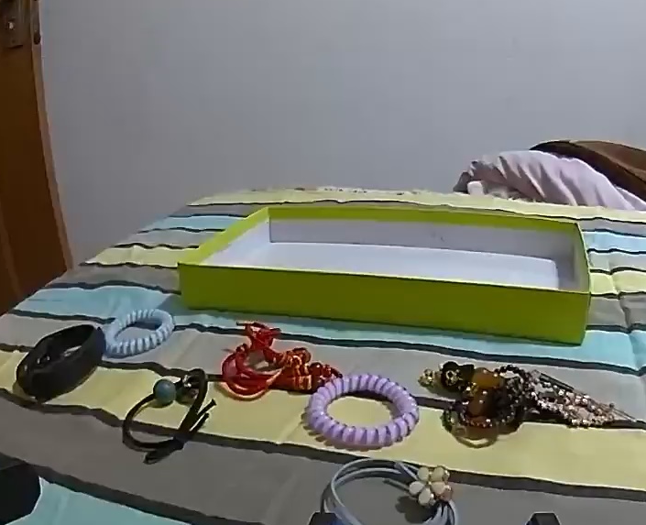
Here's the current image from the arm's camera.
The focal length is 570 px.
distance from camera to the surface at (369, 308), in m?
approx. 0.35 m
does the surface at (303, 27) exceed 2.3 m in distance from the camera
Write 1 for yes and 0 for no.
0
Checking: how far is the surface at (261, 215) from my camera right now, in m?
approx. 0.52 m
So how far away from us is the surface at (538, 92) in this picture, in m?
approx. 1.54 m
